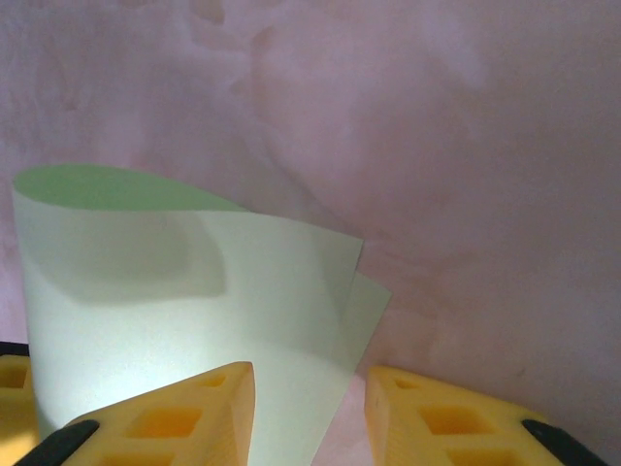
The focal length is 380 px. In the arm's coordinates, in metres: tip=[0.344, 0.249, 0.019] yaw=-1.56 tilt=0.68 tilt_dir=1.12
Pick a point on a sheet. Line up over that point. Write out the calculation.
Sheet: at (195, 291)
Spot straight below the gripper: (325, 372)
Offset right in the image ~ -0.035 m
Offset up in the image ~ 0.018 m
Image right, in the arm's axes = (cos(yaw), sin(yaw)) = (cos(-1.56), sin(-1.56)) = (0.011, -1.000)
Image up, in the arm's axes = (-sin(yaw), cos(yaw)) = (1.000, 0.011)
Move = offset right * image right + offset up * image up = -0.035 * (0.011, -1.000) + 0.018 * (1.000, 0.011) = (0.018, 0.035) m
Target = tip + move = (0.344, 0.249) + (0.018, 0.035) = (0.362, 0.284) m
Distance to move = sqrt(0.018**2 + 0.035**2) = 0.039 m
Lined up to begin with (within 0.02 m)? 0.039 >= 0.02, so no
